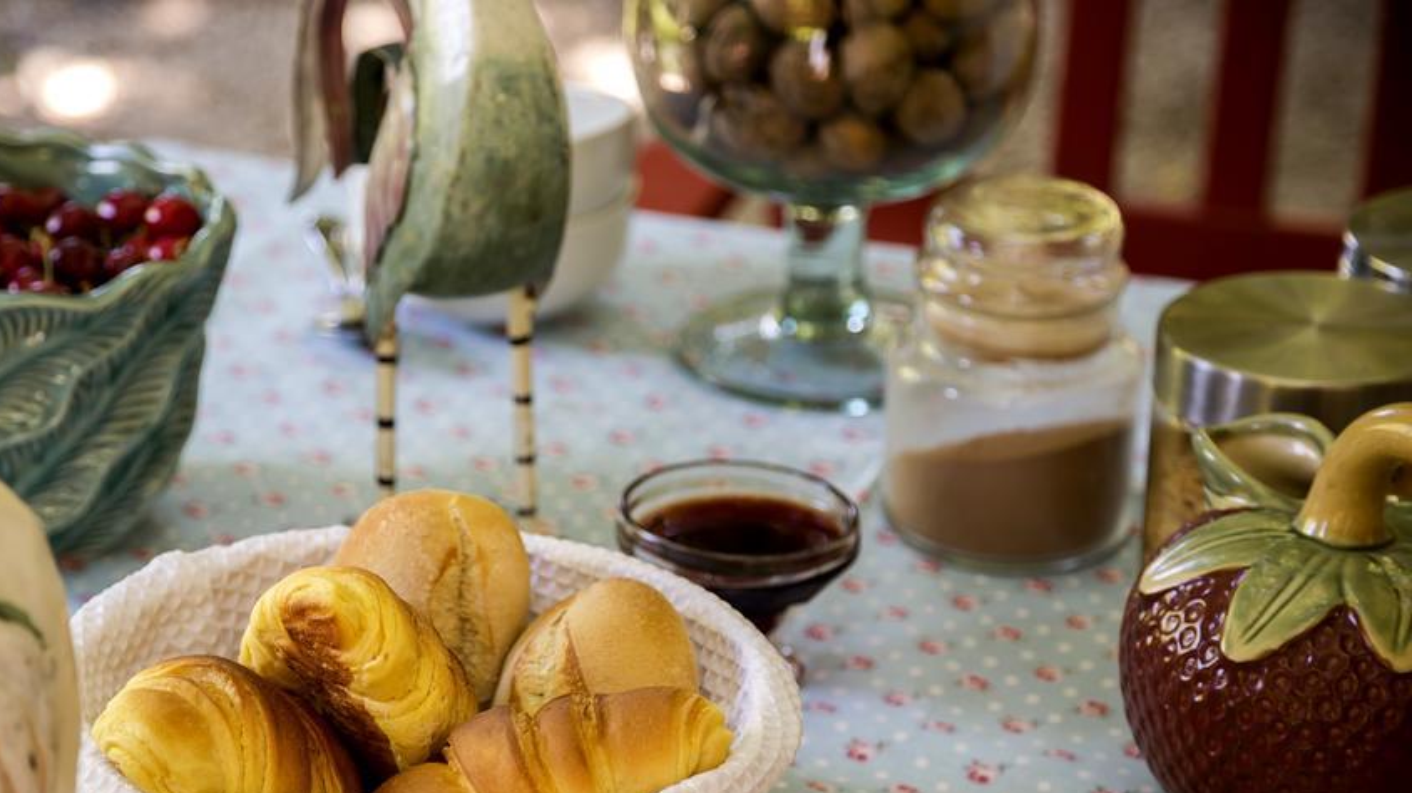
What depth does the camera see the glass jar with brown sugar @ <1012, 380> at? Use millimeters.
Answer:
The depth is 1150 mm.
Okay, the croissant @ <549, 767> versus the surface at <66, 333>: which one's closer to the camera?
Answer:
Should be the croissant @ <549, 767>.
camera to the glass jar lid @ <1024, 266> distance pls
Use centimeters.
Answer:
Somewhere near 113.5 cm.
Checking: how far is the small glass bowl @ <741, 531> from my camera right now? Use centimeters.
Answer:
Maybe 109.0 cm.
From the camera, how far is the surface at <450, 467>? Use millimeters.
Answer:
Close to 1254 mm.
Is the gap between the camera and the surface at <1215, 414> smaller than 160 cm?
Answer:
Yep.
